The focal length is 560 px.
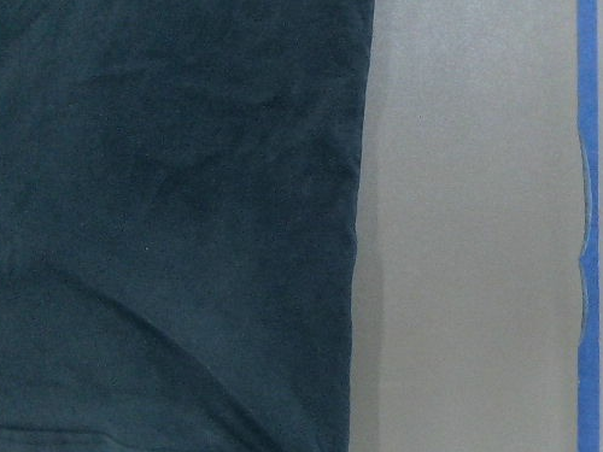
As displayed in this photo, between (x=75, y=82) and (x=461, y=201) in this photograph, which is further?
(x=75, y=82)

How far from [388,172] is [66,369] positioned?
17.9 cm

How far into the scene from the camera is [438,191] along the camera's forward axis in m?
0.265

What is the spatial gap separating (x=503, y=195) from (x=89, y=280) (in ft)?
0.661

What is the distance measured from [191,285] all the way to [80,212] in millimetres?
65

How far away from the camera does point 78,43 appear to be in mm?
288

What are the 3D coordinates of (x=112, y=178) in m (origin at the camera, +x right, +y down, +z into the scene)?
(-0.092, -0.023, 0.278)

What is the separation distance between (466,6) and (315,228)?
0.134 m

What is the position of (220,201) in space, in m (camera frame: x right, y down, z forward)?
(-0.039, -0.012, 0.272)

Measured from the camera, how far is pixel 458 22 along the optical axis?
275 millimetres

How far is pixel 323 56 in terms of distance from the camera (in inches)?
10.78

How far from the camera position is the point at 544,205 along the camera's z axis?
25.9 cm

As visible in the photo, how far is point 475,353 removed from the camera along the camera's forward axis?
254mm

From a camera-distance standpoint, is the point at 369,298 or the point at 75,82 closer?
the point at 369,298

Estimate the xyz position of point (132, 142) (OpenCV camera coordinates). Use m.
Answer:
(-0.083, -0.041, 0.279)

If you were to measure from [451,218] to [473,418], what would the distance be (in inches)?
3.67

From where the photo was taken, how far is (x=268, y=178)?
0.271 m

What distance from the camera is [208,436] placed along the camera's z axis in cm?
25.5

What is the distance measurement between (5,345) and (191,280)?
9.4 cm

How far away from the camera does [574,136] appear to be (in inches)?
10.32
